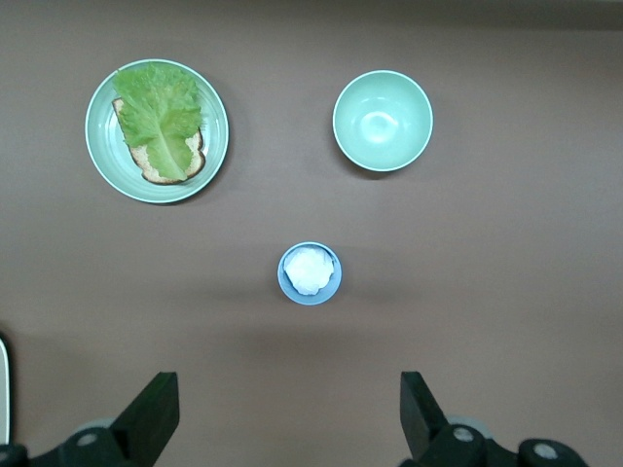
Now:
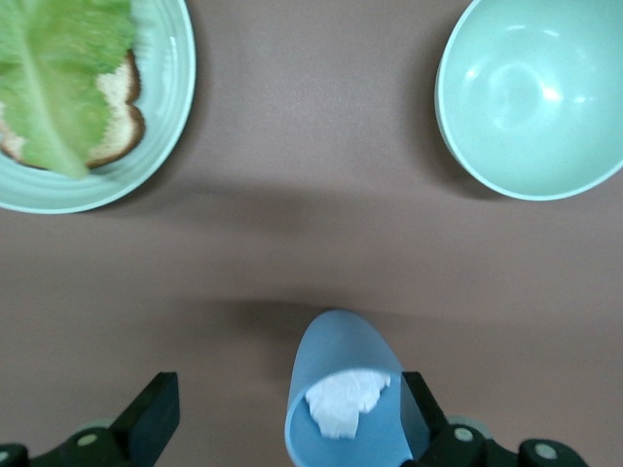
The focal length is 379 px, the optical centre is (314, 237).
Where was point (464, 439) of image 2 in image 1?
on the gripper
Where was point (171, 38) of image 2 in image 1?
[216, 120]
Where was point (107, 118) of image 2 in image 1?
[190, 156]
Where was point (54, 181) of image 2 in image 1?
[163, 190]
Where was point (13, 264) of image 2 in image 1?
[141, 235]
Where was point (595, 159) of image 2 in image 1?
[414, 150]
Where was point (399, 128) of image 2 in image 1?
[326, 149]
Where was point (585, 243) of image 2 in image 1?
[434, 197]
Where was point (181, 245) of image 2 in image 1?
[224, 217]
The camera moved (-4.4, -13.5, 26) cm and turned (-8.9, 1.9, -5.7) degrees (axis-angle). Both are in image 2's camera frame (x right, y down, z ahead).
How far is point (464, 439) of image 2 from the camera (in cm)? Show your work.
Match in image 1: it moves with the camera, so can't triangulate
Estimated depth ≈ 10.1 cm
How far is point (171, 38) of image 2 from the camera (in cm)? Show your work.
Match in image 1: (216, 120)
Lens distortion: small
With the camera's turn undone = (216, 120) rotated by (8.9, -1.9, 5.7) degrees = (212, 40)
Shift in x = 212 - 171 = 41 px
Pixels from centre = 212 - 314 = -102 px
Depth = (focal length * move right - pixels from centre * move ahead) / shift = (379 * (-4.4) - (-102) * 26) / 41 = (-1667.6 - (-2652)) / 41 = 984.4 / 41 = 24.0 cm
